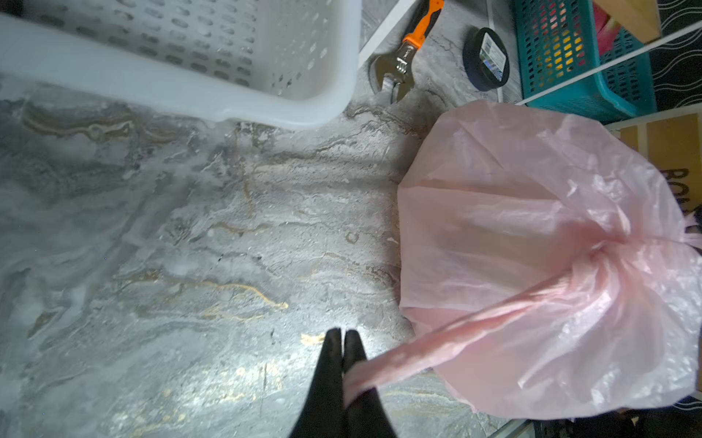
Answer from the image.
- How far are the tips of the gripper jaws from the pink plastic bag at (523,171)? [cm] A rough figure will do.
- Approximately 17 centimeters.
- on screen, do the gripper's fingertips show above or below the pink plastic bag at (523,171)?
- Below.
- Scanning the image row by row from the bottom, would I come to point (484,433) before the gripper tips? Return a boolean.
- True.
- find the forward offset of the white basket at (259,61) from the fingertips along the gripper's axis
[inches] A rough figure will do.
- Approximately 7 inches.
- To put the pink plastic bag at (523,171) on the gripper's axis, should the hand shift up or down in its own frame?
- Up.
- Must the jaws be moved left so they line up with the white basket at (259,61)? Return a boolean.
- True
